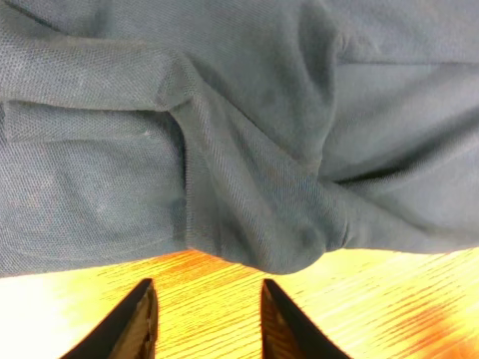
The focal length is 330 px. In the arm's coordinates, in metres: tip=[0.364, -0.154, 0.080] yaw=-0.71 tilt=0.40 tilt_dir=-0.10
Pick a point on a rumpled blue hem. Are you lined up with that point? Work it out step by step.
Rumpled blue hem: pixel (190, 171)
Where the gripper would land: (156, 206)
Offset right in the image ≈ 0.017 m
Offset up in the image ≈ 0.020 m
Image right, in the arm's axes = (cos(yaw), sin(yaw)) = (cos(-0.71), sin(-0.71)) = (0.758, -0.652)
Image up, in the arm's axes = (-sin(yaw), cos(yaw)) = (0.652, 0.758)
Move = offset right * image right + offset up * image up = 0.017 * (0.758, -0.652) + 0.020 * (0.652, 0.758) = (0.026, 0.004) m
New position = tip + move = (0.364, -0.154) + (0.026, 0.004) = (0.390, -0.150) m
Length of the move = sqrt(0.026^2 + 0.004^2) = 0.026 m
Lined up (within 0.02 m)? 0.026 >= 0.02, so no
